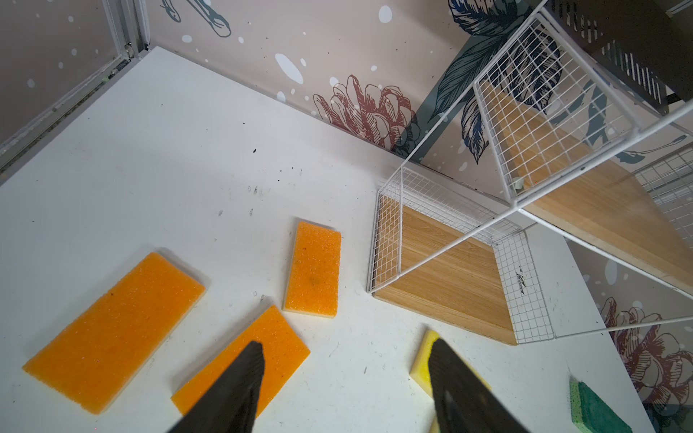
**Seen from the camera, does the yellow foam sponge at (419, 373) have to move closer or farther to get over to the orange foam sponge at (90, 361)?**
closer

**If the goal is to move the gripper away from the yellow foam sponge at (419, 373), is the correct sideways direction left or right?**
left

**Determine whether the orange foam sponge at (90, 361) must move left or right to become horizontally centred in the image.**
right

